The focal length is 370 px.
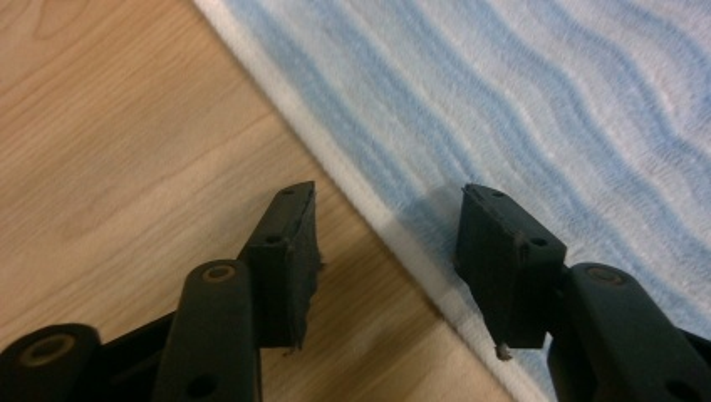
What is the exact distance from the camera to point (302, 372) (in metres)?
0.107

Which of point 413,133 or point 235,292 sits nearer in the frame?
point 235,292

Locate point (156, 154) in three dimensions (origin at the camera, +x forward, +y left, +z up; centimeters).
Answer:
(11.1, 6.1, 1.4)

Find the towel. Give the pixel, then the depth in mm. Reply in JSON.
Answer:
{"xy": [537, 92], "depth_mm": 116}

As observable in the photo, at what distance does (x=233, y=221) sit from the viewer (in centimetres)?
11.0

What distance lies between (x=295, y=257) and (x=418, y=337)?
5.5 centimetres

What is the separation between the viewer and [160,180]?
110mm

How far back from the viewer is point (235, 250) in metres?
0.109

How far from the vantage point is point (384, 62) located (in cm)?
11.5

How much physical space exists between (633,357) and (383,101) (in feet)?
0.289

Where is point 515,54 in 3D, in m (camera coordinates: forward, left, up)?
(0.117, -0.051, 0.047)

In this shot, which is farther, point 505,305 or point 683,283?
point 683,283

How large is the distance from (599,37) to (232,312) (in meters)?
0.135

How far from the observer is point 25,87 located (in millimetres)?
111

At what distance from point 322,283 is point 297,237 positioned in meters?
0.038

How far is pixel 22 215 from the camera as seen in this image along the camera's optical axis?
109 mm

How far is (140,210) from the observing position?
0.110 meters
